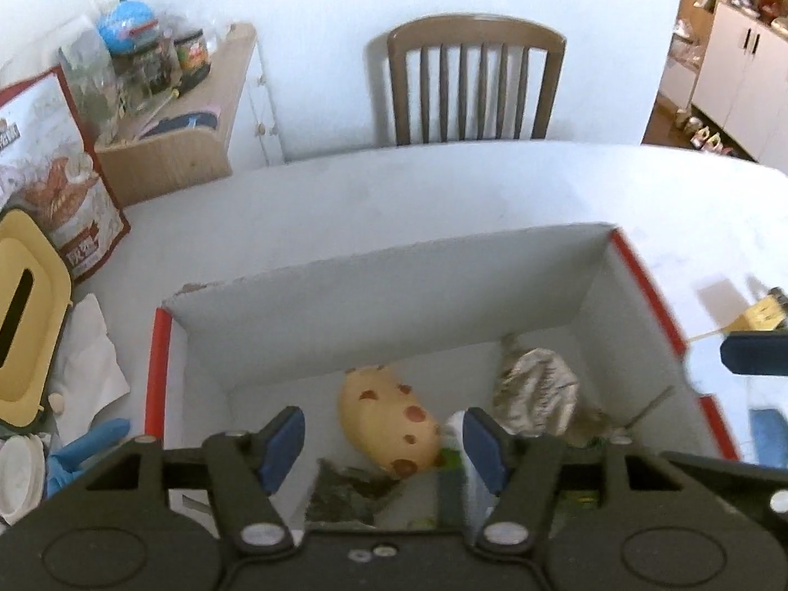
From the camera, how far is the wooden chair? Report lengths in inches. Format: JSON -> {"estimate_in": 30.4}
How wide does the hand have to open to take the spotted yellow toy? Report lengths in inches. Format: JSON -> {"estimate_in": 1.8}
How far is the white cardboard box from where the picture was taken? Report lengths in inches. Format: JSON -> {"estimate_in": 9.3}
